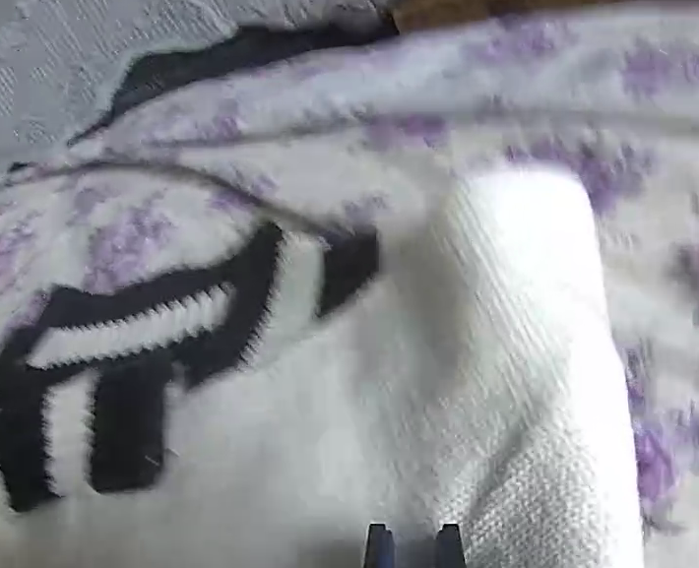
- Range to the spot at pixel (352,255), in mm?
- 208 millimetres
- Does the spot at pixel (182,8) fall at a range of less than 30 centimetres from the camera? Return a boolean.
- false
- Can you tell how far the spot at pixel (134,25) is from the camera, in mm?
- 516 millimetres
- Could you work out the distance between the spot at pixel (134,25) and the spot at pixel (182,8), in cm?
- 5.3 centimetres
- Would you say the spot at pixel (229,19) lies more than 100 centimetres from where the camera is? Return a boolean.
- false
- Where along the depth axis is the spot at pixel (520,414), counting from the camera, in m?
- 0.120 metres
